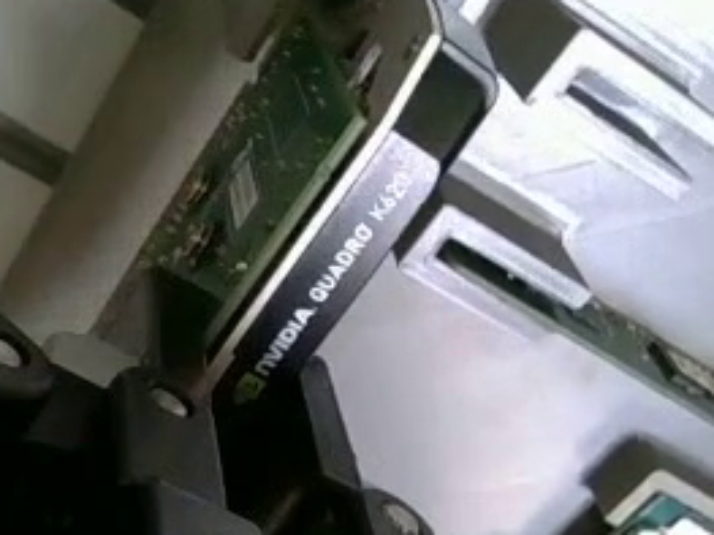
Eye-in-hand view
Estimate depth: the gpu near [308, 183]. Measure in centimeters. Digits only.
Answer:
13.6
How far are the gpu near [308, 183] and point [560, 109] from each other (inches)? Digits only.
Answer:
2.9
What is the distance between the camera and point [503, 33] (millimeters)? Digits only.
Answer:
208
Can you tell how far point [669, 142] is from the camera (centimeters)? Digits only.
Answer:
20.8
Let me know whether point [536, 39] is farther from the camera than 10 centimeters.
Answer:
yes
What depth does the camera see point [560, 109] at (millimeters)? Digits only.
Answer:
195
